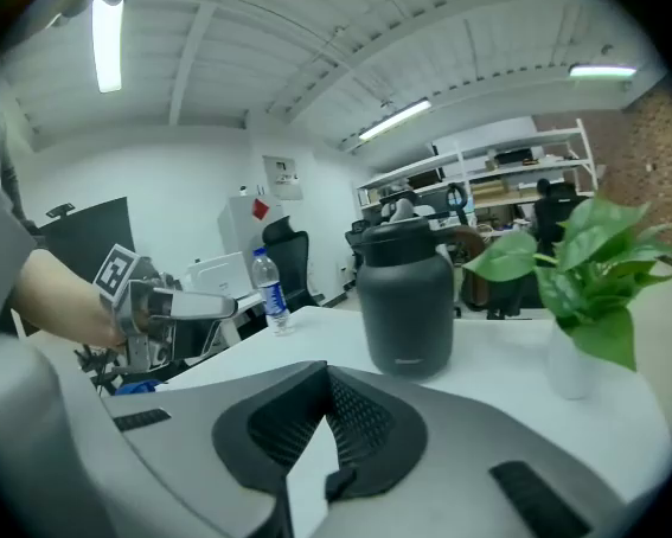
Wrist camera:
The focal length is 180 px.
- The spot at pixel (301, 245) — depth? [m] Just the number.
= 1.25
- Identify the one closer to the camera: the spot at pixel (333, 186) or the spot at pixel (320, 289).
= spot at pixel (320, 289)
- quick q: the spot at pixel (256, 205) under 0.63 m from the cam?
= No.
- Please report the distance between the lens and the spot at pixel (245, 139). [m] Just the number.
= 1.83
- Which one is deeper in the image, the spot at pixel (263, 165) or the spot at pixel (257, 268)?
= spot at pixel (263, 165)
